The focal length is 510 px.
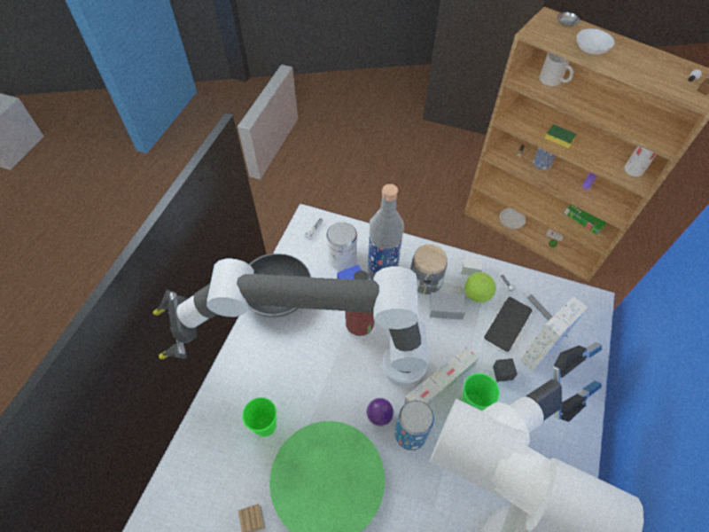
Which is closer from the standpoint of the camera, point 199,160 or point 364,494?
point 364,494

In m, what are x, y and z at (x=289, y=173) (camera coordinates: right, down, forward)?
(-0.348, -0.495, 2.727)

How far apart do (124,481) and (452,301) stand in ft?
2.940

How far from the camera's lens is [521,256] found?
2.437 meters

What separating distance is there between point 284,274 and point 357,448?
45.1 cm

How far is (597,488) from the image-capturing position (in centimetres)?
66.8

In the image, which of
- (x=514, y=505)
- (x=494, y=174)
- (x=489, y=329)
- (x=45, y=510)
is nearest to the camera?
(x=514, y=505)

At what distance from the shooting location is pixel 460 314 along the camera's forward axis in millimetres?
1179

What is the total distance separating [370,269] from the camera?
48.38 inches

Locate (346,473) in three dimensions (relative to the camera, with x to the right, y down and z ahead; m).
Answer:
(-0.017, 0.409, 1.008)

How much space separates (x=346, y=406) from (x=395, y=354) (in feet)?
0.580

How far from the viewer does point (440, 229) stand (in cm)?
252.5

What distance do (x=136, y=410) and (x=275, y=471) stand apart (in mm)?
405

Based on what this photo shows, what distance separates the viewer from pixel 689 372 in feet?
2.806

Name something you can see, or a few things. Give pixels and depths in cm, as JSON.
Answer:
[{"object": "can", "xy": [341, 246], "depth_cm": 118.5}, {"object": "block", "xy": [252, 519], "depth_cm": 93.1}, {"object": "box", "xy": [444, 377], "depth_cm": 107.7}]

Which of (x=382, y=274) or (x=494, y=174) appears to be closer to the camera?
(x=382, y=274)

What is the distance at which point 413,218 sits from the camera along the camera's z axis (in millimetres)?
2561

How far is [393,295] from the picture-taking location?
2.762 feet
